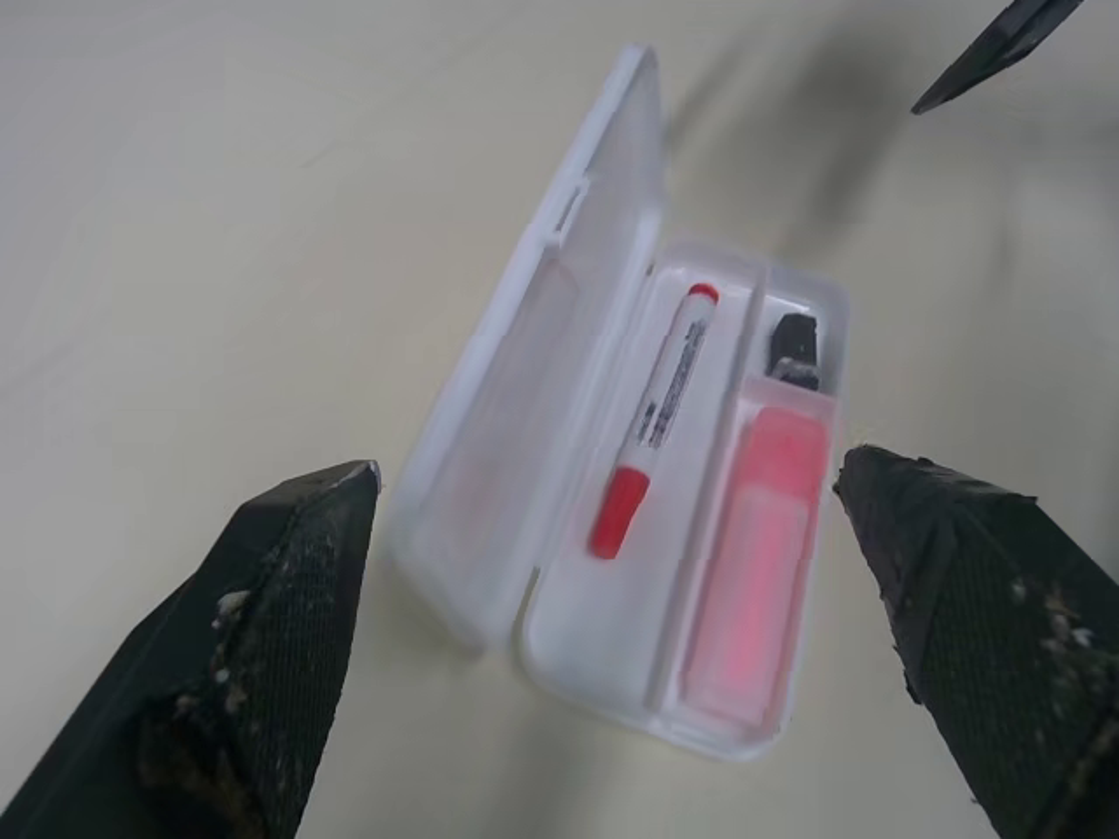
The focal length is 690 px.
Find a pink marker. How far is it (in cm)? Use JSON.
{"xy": [778, 467], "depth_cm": 24.5}
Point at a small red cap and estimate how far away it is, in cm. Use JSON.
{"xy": [626, 488], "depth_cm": 24.0}
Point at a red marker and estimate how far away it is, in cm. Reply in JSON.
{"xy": [658, 409], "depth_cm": 26.0}
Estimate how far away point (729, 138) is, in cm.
34.7
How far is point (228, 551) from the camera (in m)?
0.070
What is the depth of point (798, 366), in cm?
26.9
